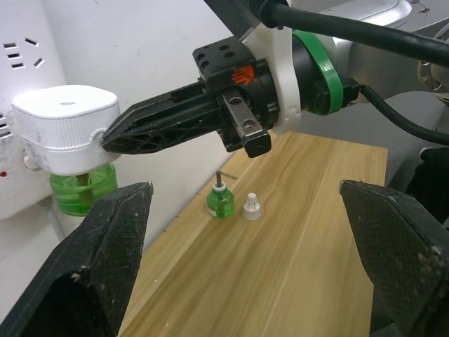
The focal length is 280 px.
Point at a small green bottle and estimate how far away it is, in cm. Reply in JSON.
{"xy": [221, 200], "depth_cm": 43.4}
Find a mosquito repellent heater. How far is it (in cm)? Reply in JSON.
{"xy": [65, 124], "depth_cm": 15.7}
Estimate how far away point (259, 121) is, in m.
0.159
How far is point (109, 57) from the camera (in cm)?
27.8
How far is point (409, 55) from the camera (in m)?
0.093
